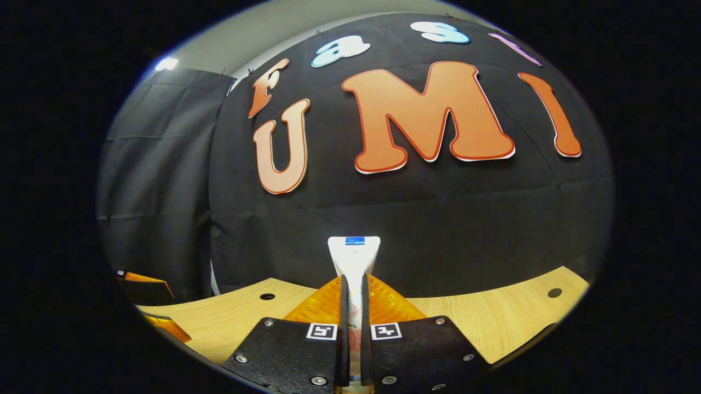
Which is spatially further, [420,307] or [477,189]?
[420,307]

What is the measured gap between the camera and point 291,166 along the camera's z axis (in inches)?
17.79

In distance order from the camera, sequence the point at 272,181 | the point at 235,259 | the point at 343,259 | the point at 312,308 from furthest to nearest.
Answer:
1. the point at 235,259
2. the point at 272,181
3. the point at 343,259
4. the point at 312,308

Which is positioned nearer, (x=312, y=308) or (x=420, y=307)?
(x=312, y=308)

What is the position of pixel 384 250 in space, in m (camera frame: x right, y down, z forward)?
(0.071, 0.124, 0.386)

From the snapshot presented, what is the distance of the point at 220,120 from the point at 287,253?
2.417 feet

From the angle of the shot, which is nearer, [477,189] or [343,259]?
[343,259]

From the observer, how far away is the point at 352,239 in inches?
6.52

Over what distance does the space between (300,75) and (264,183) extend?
1.433ft

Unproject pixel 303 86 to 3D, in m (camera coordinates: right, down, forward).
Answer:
(-0.153, -0.410, 0.412)

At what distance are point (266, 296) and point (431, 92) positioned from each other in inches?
30.19

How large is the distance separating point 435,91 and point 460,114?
0.253ft

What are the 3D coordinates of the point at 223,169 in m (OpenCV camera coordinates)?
(-0.516, -0.150, 0.546)

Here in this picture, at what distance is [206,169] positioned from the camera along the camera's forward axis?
531 millimetres

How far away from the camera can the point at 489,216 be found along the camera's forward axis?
10.87 inches

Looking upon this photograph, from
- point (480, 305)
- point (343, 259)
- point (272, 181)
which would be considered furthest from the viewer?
point (272, 181)

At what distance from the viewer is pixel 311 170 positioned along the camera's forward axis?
1.399ft

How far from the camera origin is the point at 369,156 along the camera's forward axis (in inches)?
14.09

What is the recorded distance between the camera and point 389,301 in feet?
0.304

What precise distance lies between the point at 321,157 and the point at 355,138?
0.098m

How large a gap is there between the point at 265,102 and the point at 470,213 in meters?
0.752

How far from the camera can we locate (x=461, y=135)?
0.269 metres

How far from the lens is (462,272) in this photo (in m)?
0.316
